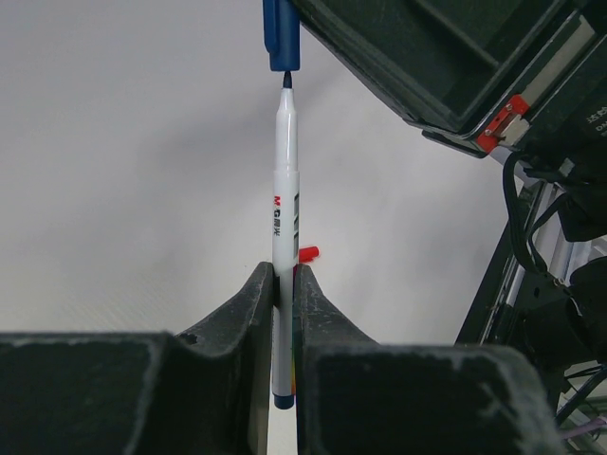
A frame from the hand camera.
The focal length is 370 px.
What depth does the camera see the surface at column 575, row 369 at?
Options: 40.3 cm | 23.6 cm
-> 40.3 cm
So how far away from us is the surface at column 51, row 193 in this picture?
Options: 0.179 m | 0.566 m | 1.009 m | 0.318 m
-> 0.318 m
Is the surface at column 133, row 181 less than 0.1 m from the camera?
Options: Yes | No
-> No
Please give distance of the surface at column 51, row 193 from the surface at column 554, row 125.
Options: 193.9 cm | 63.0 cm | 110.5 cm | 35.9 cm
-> 35.9 cm
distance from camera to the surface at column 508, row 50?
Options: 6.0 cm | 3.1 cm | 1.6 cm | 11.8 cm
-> 11.8 cm
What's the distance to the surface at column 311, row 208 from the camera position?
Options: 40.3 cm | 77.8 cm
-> 40.3 cm
